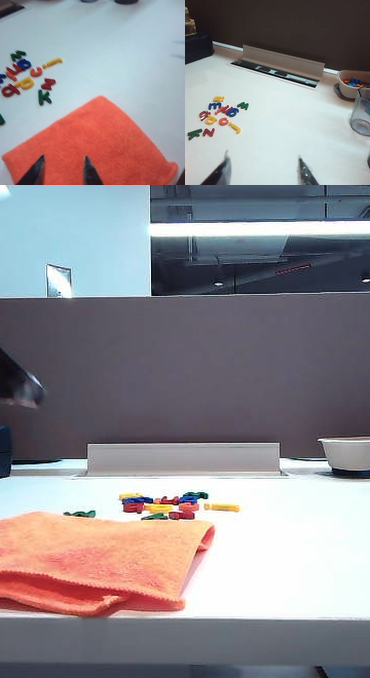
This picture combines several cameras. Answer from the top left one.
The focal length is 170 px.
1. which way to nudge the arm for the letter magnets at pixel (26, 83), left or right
Left.
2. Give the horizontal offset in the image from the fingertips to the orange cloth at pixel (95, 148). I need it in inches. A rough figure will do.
1 inch right.
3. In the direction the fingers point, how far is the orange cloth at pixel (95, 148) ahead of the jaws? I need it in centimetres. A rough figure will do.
9 centimetres.
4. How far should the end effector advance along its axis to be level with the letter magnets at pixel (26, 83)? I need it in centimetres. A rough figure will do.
23 centimetres.
